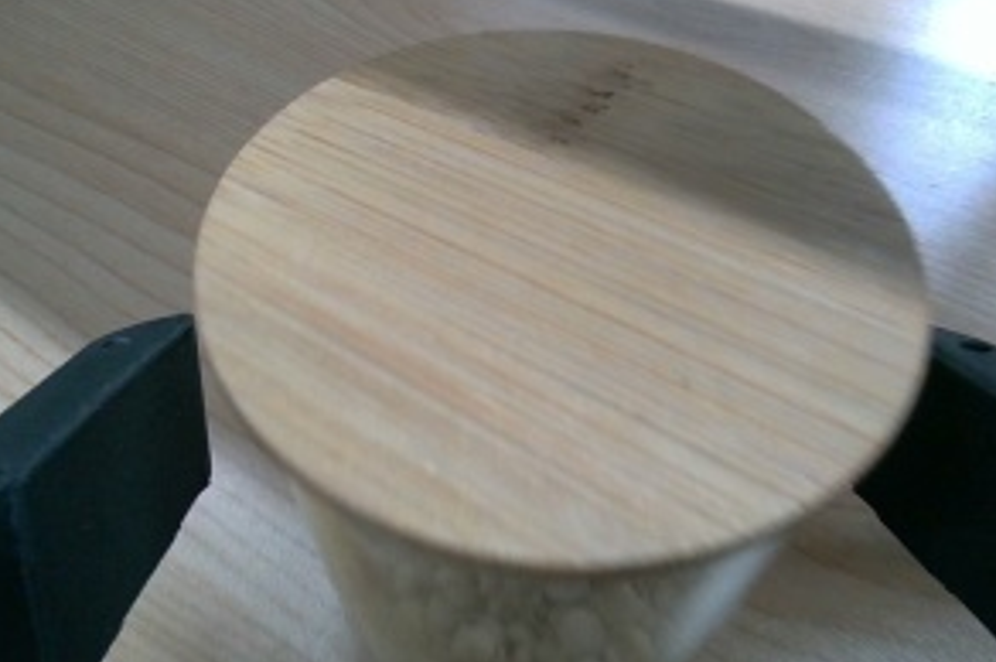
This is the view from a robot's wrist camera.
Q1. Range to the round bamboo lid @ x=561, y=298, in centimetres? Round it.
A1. 7 centimetres, roughly.

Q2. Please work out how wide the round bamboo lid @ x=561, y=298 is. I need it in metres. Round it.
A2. Close to 0.06 metres.

